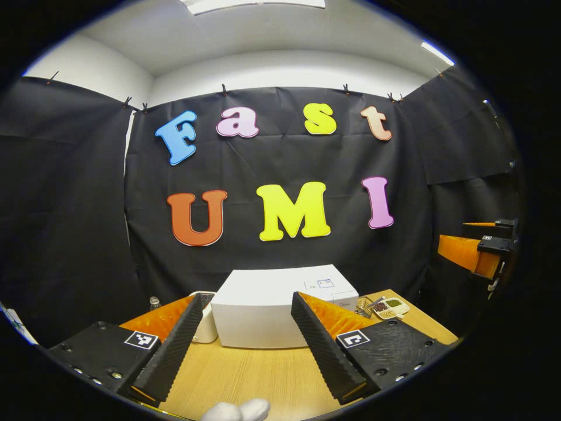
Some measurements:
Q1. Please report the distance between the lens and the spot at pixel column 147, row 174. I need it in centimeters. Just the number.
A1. 77.3

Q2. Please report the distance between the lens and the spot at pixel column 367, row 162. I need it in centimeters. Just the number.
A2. 89.5

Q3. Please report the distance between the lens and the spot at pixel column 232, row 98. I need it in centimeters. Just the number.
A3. 86.3

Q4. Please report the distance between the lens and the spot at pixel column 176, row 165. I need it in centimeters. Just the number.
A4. 81.0

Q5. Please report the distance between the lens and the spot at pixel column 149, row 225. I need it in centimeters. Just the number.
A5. 75.1

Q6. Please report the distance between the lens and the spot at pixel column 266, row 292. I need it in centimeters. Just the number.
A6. 45.7

